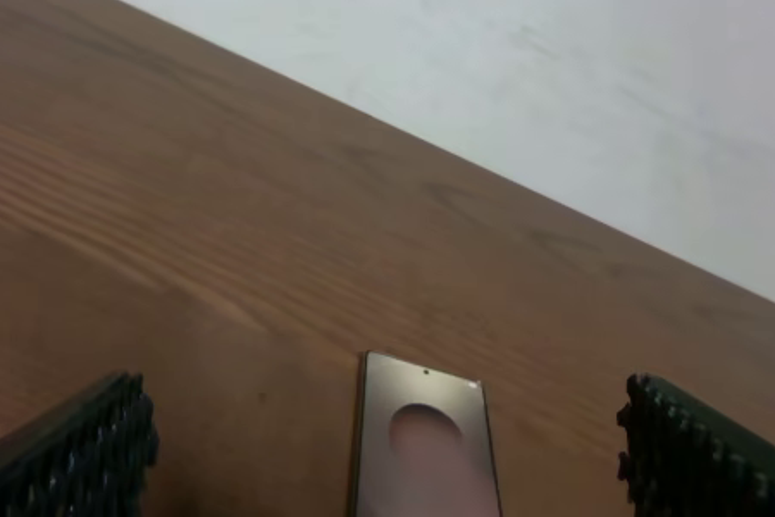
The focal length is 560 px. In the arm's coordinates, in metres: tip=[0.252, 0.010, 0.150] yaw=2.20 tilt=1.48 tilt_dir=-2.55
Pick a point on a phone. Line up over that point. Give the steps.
Phone: pixel (424, 464)
Spot straight below the gripper: below the image
Gap right in the image ~ 0.088 m
Gap up in the image ~ 0.111 m
Image right, in the arm's axes = (cos(yaw), sin(yaw)) = (cos(2.20), sin(2.20)) = (-0.589, 0.808)
Image up, in the arm's axes = (-sin(yaw), cos(yaw)) = (-0.808, -0.589)
Move = gap right * image right + gap up * image up = 0.088 * (-0.589, 0.808) + 0.111 * (-0.808, -0.589) = (-0.142, 0.006) m
New position = tip + move = (0.252, 0.010) + (-0.142, 0.006) = (0.110, 0.016) m
Distance to move = sqrt((-0.142)**2 + 0.006**2) = 0.142 m
Lined up before the move (within 0.02 m)? 0.142 >= 0.02, so no
